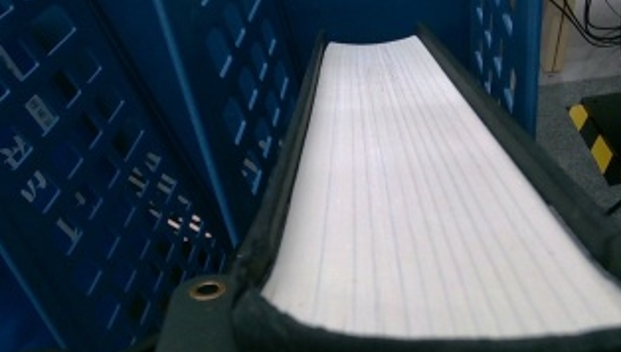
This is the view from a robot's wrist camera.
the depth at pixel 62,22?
About 18.3 cm
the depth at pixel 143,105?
About 22.6 cm
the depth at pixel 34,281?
About 15.7 cm
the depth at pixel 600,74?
About 134.7 cm
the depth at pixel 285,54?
About 18.8 cm
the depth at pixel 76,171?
About 18.2 cm
